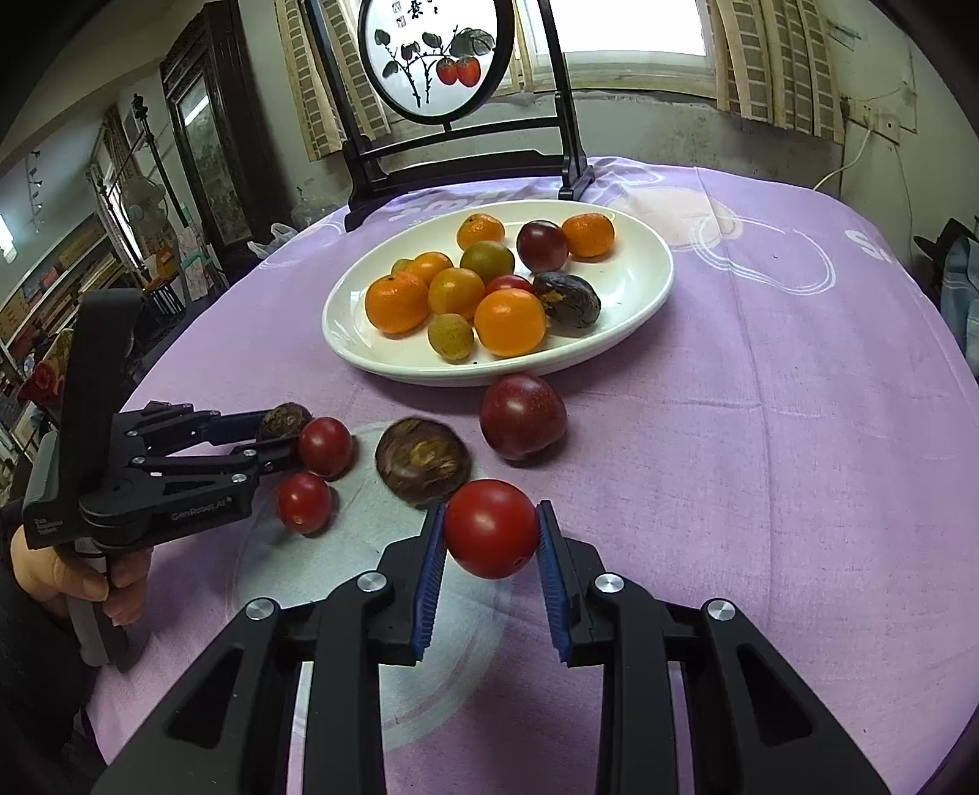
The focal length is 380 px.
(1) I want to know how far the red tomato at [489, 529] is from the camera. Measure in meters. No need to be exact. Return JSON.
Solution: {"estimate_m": 0.10}
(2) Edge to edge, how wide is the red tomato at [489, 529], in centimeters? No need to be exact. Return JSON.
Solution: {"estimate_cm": 3}
